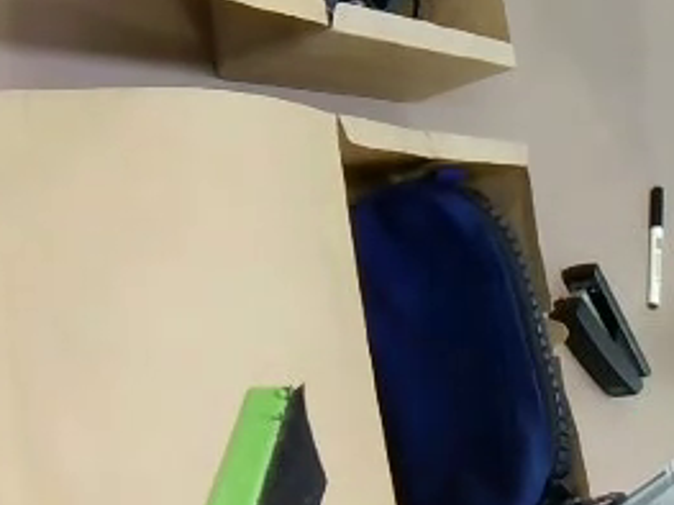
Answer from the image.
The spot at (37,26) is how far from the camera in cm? 42.5
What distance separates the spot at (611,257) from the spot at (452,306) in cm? 35.0
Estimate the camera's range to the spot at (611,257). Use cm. 81.3
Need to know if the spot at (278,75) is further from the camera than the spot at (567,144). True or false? False.
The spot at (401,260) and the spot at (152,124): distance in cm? 20.9
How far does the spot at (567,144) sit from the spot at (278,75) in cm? 36.2
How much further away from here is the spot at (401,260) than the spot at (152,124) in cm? 17.0
